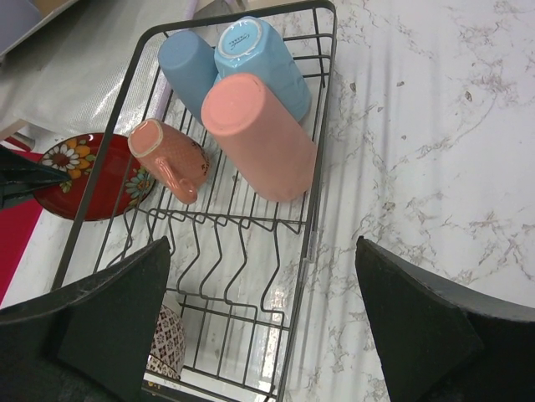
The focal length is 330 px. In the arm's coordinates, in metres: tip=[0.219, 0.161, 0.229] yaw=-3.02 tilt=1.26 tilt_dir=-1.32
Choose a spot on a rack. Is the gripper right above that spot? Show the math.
Rack: pixel (242, 247)
Spot straight below the gripper: (341, 293)
Gap right in the picture ~ -0.113 m
Gap up in the picture ~ 0.058 m
Picture right, in the arm's axes = (cos(yaw), sin(yaw)) = (cos(-3.02), sin(-3.02)) = (-0.993, -0.121)
Picture up, in the arm's axes = (-sin(yaw), cos(yaw)) = (0.121, -0.993)
Move = gap right * picture right + gap up * picture up = -0.113 * (-0.993, -0.121) + 0.058 * (0.121, -0.993) = (0.119, -0.044) m
Target = tip + move = (0.219, 0.161) + (0.119, -0.044) = (0.338, 0.117) m
Distance to move = sqrt(0.119**2 + (-0.044)**2) = 0.127 m
Lined up (within 0.02 m)? 0.127 >= 0.02, so no
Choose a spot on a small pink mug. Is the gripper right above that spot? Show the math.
Small pink mug: pixel (173, 158)
Spot straight below the gripper: (341, 293)
Gap right in the picture ~ -0.155 m
Gap up in the picture ~ 0.140 m
Picture right, in the arm's axes = (cos(yaw), sin(yaw)) = (cos(-3.02), sin(-3.02)) = (-0.993, -0.121)
Picture up, in the arm's axes = (-sin(yaw), cos(yaw)) = (0.121, -0.993)
Move = gap right * picture right + gap up * picture up = -0.155 * (-0.993, -0.121) + 0.140 * (0.121, -0.993) = (0.171, -0.120) m
Target = tip + move = (0.219, 0.161) + (0.171, -0.120) = (0.390, 0.041) m
Distance to move = sqrt(0.171**2 + (-0.120)**2) = 0.209 m
Lined up (within 0.02 m)? 0.209 >= 0.02, so no
